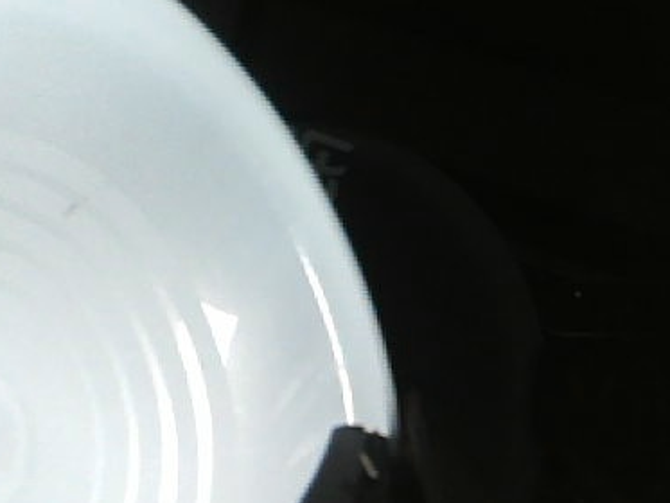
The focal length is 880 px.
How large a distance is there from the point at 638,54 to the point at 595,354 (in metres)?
0.066

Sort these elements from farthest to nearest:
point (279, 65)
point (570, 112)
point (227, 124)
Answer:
point (279, 65) → point (570, 112) → point (227, 124)

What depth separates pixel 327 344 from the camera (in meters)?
0.140

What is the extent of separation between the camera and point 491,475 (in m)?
0.195

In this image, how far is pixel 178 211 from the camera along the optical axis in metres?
0.153

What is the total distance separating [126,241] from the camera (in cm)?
15.7

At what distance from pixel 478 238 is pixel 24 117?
98 millimetres

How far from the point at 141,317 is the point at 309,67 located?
0.274ft

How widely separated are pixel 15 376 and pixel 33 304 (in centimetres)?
1.3

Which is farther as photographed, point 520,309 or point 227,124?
point 520,309

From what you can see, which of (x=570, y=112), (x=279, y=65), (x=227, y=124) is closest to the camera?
(x=227, y=124)

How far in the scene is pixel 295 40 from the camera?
0.702 feet

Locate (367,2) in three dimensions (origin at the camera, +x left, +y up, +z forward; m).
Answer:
(-0.008, 0.059, 0.209)

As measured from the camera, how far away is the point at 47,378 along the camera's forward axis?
161mm

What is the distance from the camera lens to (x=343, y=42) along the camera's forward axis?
211 mm

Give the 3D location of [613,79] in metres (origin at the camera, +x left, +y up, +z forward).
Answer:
(-0.061, 0.038, 0.192)

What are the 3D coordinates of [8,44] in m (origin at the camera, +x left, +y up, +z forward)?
(0.056, 0.035, 0.154)

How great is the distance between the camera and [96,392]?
159 millimetres

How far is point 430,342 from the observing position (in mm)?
201

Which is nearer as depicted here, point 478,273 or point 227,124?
point 227,124

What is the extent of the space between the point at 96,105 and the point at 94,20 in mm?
14

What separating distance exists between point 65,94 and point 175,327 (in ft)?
0.144
